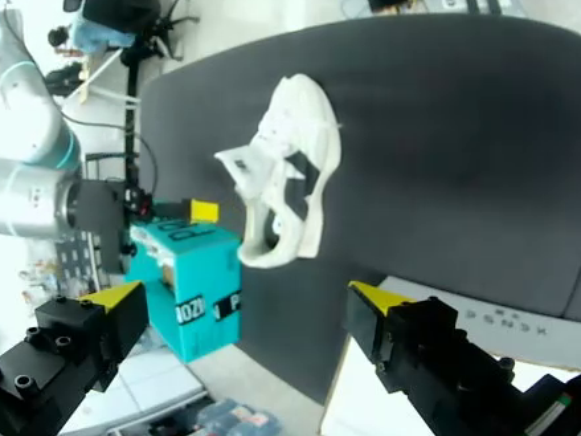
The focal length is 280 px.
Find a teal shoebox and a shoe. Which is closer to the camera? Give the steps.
Teal shoebox: at (187, 267), depth ≈ 49.1 cm
Shoe: at (281, 172), depth ≈ 37.4 cm
Comparison: 37.4 < 49.1
Answer: shoe
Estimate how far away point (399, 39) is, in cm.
29.9
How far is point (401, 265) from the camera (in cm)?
32.7
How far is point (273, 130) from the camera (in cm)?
39.0
